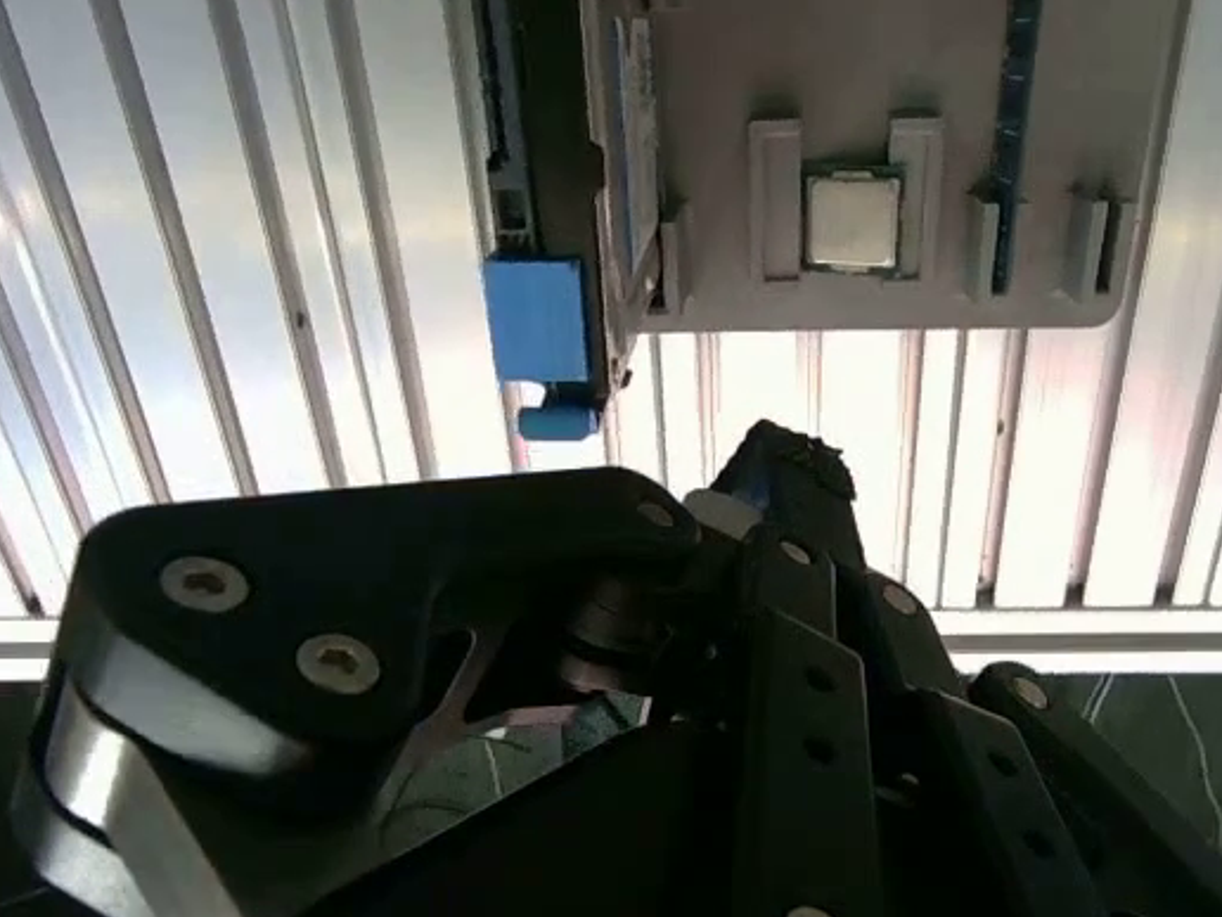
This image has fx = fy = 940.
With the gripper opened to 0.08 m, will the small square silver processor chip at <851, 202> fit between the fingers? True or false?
True.
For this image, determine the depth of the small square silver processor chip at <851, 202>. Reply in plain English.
From the lens, the small square silver processor chip at <851, 202> is about 0.32 m away.
